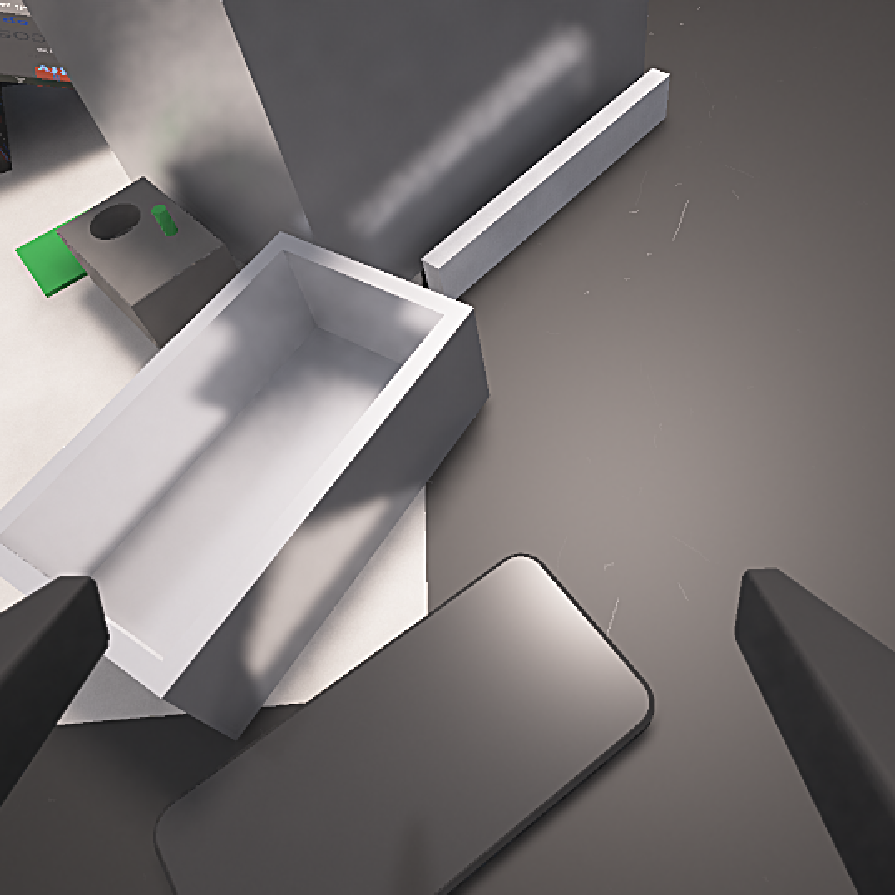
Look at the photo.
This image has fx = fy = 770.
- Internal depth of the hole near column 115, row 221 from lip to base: 14 mm
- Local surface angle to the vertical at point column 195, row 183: 0°
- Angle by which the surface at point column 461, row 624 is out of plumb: 90°
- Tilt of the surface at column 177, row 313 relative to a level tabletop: 90°
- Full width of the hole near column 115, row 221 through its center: 25 mm
